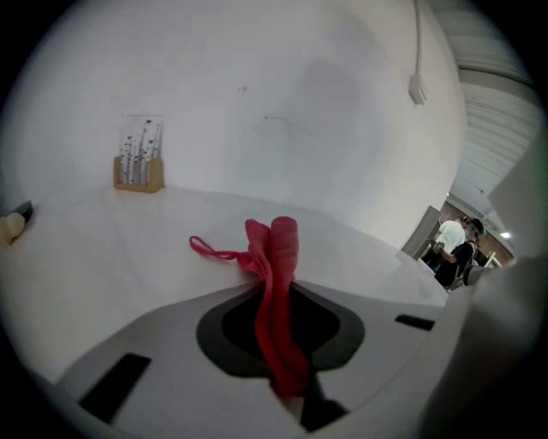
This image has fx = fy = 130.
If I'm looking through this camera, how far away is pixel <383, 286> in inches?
6.8 inches.
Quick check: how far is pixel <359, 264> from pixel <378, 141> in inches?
13.9 inches.
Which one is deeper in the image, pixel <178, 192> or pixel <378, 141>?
Pixel <378, 141>.
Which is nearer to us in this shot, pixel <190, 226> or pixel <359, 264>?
Pixel <190, 226>.
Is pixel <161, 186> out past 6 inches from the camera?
Yes.
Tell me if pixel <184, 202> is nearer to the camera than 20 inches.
Yes.
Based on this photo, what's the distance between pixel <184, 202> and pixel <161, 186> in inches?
3.1 inches.
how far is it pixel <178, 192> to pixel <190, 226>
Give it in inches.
4.4 inches.
